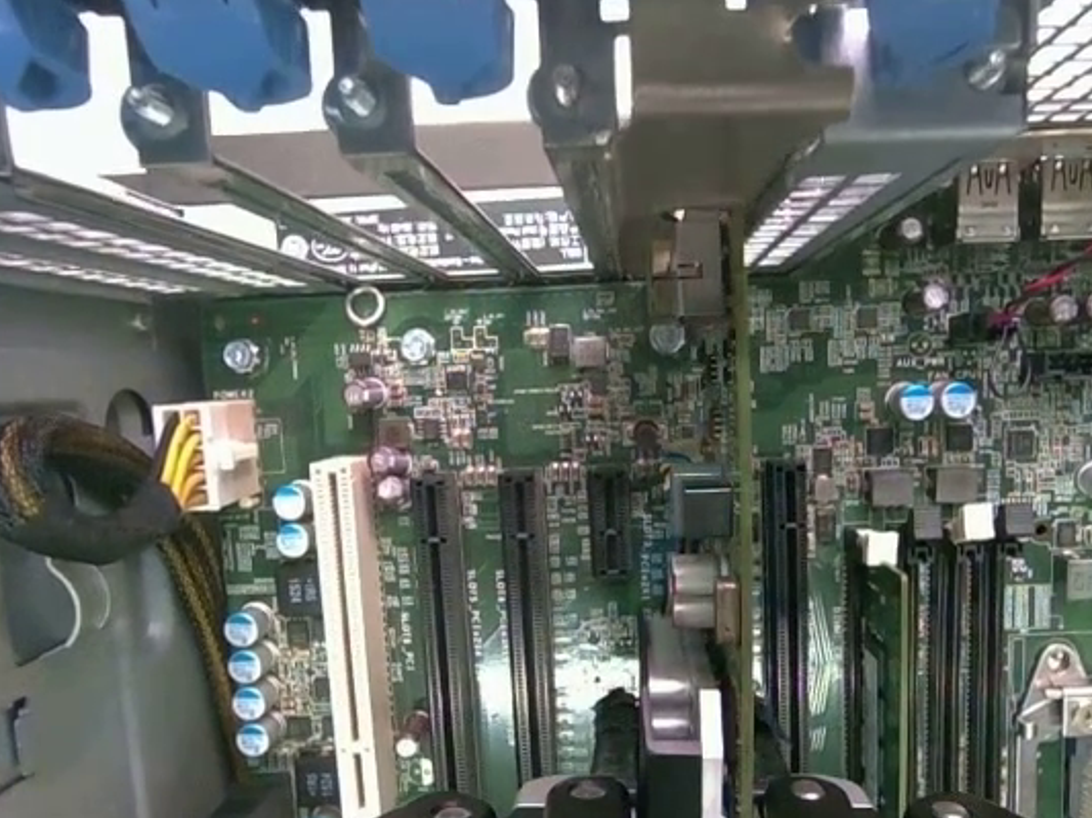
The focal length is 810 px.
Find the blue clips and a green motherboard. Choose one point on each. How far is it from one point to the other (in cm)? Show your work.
Blue clips: at (445, 25), depth ≈ 6.7 cm
Green motherboard: at (492, 382), depth ≈ 18.9 cm
Gap across the image ≈ 2.4 cm
Depth gap = 18.9 − 6.7 = 12.2 cm
Straight-line distance = √(gap across the image² + depth gap²) = √(2.4² + 12.2²) = 12.4 cm
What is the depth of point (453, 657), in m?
0.195
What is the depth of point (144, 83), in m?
0.077
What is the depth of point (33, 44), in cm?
6.9
